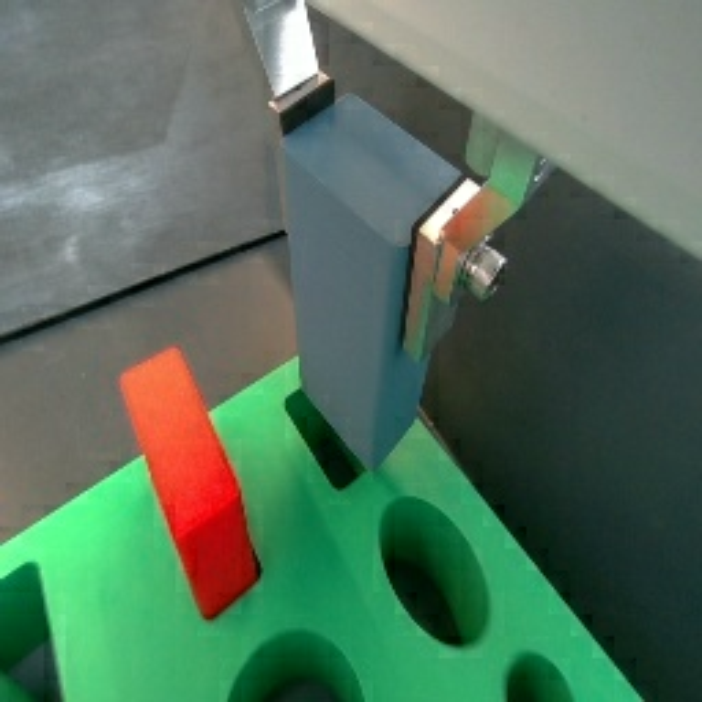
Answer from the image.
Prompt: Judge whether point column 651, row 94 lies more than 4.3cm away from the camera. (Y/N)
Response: Y

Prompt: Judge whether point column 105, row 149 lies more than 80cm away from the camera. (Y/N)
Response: N

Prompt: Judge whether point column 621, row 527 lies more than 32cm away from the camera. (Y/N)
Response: N

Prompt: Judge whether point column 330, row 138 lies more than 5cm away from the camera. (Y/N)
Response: Y

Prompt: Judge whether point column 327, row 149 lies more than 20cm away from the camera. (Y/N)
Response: N

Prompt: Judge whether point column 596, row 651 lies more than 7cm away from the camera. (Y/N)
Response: Y

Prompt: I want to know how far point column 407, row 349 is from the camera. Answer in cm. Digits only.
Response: 13.8

